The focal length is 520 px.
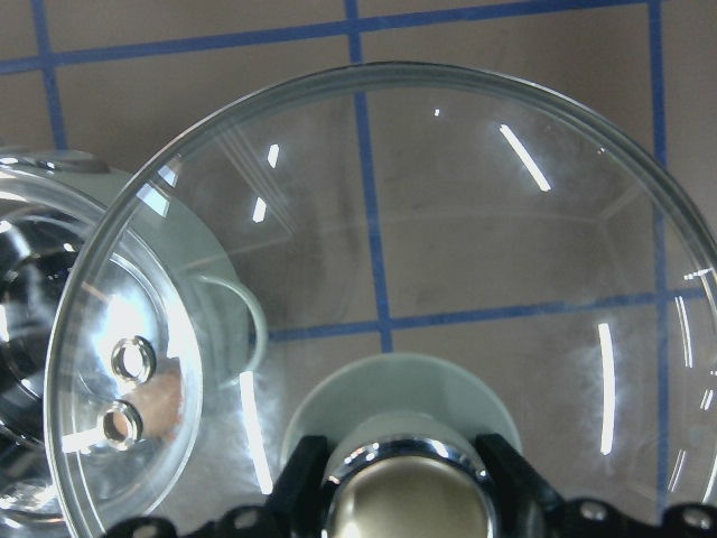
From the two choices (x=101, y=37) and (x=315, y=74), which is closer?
(x=315, y=74)

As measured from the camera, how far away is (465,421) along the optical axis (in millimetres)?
149

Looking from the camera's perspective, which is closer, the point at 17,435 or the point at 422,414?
the point at 422,414

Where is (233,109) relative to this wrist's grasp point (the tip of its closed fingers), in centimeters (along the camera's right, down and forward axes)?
(-5.8, -11.6, 2.7)

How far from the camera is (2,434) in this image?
37.7 centimetres

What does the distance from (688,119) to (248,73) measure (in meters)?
0.351

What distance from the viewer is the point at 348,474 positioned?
12.6cm

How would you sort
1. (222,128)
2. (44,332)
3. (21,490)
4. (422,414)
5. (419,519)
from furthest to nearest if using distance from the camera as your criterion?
(44,332), (21,490), (222,128), (422,414), (419,519)

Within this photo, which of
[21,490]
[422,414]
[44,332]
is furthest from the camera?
[44,332]

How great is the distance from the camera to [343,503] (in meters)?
0.118

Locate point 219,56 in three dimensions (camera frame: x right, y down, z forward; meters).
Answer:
(-0.113, -0.162, 0.400)

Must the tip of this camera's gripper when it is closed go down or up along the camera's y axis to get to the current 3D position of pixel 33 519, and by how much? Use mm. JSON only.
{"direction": "down", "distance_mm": 112}

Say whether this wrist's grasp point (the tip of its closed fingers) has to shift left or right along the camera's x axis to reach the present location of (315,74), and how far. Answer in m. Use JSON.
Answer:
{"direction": "left", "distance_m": 0.029}

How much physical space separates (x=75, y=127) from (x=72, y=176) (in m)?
0.125

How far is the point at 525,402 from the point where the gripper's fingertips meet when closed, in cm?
30.3

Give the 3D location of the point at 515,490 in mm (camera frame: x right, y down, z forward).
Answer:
(34, 51, 118)

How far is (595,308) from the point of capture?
39.9cm

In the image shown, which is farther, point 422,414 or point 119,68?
point 119,68

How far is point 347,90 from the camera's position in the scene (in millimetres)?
195

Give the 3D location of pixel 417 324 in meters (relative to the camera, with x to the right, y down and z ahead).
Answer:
(0.044, 0.050, 0.440)

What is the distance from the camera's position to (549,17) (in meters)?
0.399

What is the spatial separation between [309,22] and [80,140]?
0.668ft

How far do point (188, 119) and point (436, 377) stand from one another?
0.335 meters

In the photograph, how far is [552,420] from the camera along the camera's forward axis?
0.423 meters

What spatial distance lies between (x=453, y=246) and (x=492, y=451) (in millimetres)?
263

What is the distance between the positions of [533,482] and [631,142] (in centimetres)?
13.4

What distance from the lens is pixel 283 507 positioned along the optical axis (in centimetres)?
11.4
